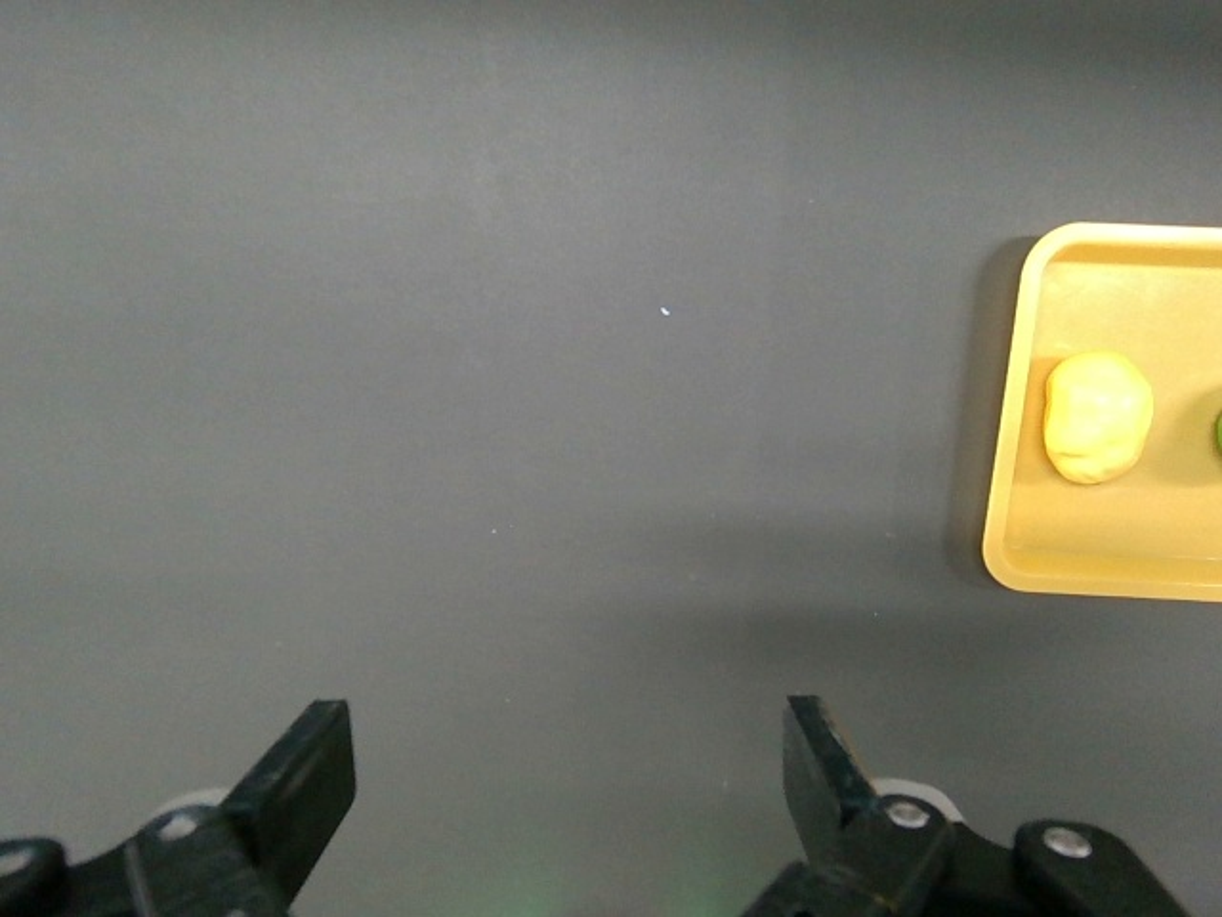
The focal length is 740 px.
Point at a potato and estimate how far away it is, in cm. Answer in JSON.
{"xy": [1096, 417], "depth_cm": 49.7}
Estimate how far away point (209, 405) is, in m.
0.58
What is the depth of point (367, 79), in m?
0.52
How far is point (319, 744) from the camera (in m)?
0.13
